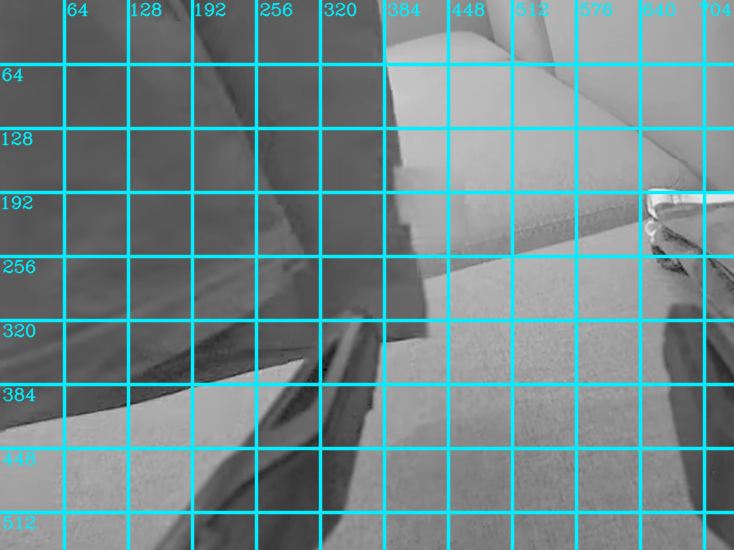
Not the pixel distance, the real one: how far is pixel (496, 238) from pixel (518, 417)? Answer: Straight line: 358 mm.
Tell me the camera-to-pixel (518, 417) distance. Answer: Roughly 311 mm from the viewpoint.
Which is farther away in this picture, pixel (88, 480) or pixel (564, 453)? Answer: Pixel (88, 480) is the farther one.
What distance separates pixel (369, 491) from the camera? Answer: Depth: 300 mm.
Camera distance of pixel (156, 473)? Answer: Close to 369 mm.
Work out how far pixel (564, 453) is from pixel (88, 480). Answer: About 243 mm, straight-line.
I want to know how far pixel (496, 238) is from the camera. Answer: 651 mm or so.
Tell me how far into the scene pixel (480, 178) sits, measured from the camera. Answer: Approximately 743 mm.
